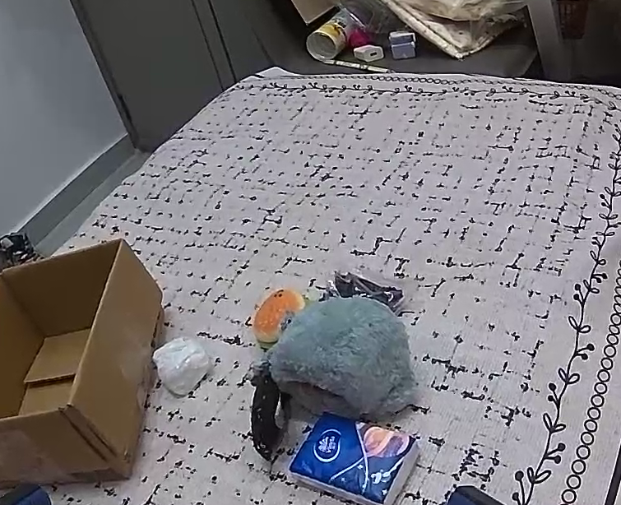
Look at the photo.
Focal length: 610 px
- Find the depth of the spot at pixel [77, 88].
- About 1833mm
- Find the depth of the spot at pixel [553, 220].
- About 554mm
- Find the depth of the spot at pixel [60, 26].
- About 1736mm
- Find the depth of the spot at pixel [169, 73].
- About 1811mm
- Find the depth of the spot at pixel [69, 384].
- About 553mm
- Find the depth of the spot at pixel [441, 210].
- About 613mm
